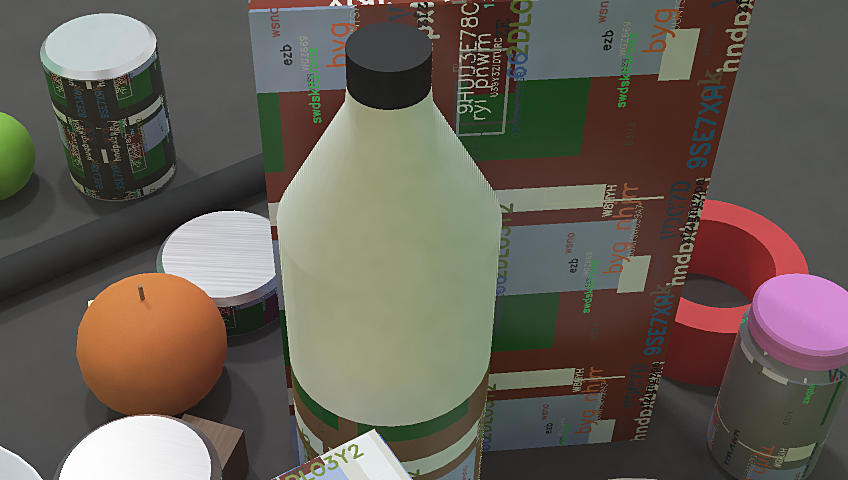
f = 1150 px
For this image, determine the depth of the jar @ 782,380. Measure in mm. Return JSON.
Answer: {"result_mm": 570}
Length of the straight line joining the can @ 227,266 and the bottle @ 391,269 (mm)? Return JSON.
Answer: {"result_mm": 310}
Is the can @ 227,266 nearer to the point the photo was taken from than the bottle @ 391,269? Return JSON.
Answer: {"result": false}
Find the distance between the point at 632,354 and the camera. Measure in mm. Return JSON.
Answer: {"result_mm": 603}
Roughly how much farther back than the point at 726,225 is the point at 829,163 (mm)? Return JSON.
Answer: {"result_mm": 118}
